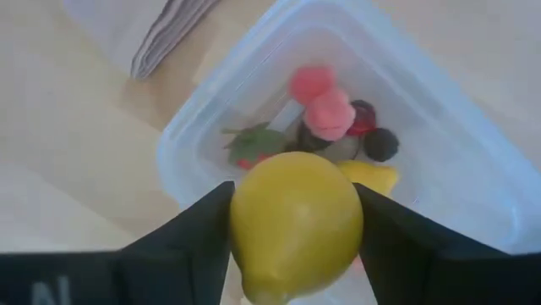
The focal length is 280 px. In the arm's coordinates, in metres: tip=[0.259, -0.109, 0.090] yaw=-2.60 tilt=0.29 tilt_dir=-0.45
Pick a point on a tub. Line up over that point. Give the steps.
Tub: pixel (253, 93)
Spot straight below the gripper: (297, 200)
Offset right in the image ~ -0.039 m
Offset up in the image ~ 0.050 m
Image right, in the arm's axes = (cos(yaw), sin(yaw)) = (cos(-2.60), sin(-2.60)) = (-0.857, -0.516)
Image up, in the arm's axes = (-sin(yaw), cos(yaw)) = (0.516, -0.857)
Move = offset right * image right + offset up * image up = -0.039 * (-0.857, -0.516) + 0.050 * (0.516, -0.857) = (0.059, -0.023) m
Goal = tip + move = (0.259, -0.109) + (0.059, -0.023) = (0.318, -0.132) m
Distance to move = sqrt(0.059**2 + (-0.023)**2) = 0.063 m
Lined up to begin with (within 0.02 m)? 0.063 >= 0.02, so no
